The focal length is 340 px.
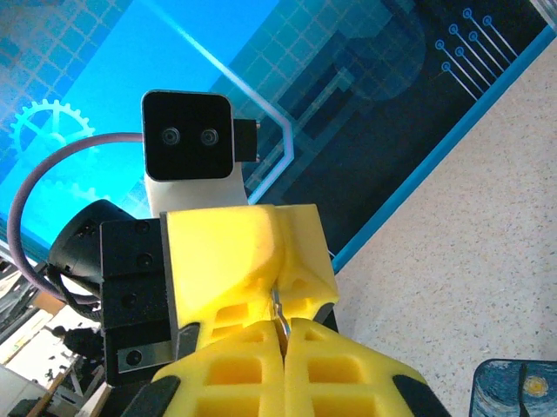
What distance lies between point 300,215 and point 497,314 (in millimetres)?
339

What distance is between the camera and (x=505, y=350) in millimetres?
311

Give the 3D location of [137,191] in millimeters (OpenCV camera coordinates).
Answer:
(-286, -41, 685)

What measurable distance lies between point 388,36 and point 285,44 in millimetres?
200

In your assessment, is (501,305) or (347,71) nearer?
(501,305)

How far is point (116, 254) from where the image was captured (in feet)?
0.460

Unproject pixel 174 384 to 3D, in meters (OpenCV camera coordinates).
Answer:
(-0.019, 0.031, 0.061)

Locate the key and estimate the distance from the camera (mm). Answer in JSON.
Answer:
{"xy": [279, 311], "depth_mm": 92}

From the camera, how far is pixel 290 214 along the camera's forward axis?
9.5 cm

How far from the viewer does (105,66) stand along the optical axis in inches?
24.27

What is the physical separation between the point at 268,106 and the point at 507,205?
17.14 inches

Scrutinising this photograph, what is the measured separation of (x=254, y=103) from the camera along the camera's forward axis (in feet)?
2.152

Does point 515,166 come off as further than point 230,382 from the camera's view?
Yes

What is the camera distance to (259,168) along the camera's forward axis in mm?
688

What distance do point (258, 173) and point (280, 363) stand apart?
0.633 m

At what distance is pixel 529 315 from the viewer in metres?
0.314

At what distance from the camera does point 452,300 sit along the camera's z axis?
0.397 meters

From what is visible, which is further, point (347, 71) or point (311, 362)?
point (347, 71)
